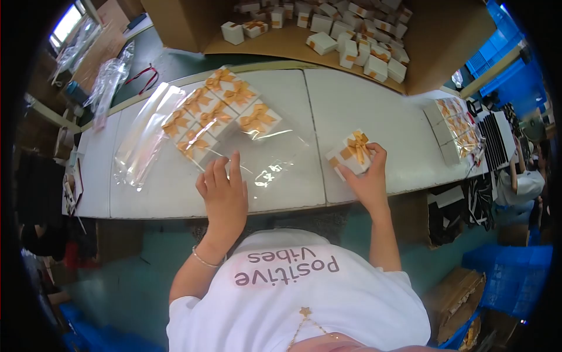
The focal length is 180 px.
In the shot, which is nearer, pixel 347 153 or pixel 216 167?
pixel 216 167

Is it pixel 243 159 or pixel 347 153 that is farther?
pixel 243 159

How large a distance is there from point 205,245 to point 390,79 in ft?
2.24

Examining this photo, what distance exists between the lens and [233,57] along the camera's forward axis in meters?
0.46

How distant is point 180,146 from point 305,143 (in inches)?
11.37

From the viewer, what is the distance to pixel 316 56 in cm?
46.0

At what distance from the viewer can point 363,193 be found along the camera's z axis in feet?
1.04

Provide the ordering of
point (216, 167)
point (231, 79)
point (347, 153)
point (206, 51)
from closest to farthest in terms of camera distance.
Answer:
point (216, 167)
point (347, 153)
point (231, 79)
point (206, 51)

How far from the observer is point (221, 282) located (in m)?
0.23

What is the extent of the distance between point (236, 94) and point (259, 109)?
7.0 centimetres

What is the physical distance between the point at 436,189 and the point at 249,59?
1026mm

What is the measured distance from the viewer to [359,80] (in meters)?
0.47

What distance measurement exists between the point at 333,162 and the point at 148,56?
90.1 cm

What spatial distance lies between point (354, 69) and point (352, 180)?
383 millimetres

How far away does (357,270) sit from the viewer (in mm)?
250

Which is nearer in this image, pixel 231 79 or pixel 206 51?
pixel 231 79

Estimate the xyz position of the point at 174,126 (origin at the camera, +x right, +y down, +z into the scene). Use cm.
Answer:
(-25.4, -11.7, 33.6)

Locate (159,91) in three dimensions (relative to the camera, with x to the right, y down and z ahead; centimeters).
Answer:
(-42.1, -28.7, 42.9)

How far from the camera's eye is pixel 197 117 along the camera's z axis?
34.3 cm

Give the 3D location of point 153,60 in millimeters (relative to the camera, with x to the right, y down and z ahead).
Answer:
(-576, -508, 480)

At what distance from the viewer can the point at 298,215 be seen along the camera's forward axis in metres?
0.61

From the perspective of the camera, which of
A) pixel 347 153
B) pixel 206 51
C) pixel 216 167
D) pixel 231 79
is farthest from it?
pixel 206 51

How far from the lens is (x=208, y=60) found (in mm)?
468
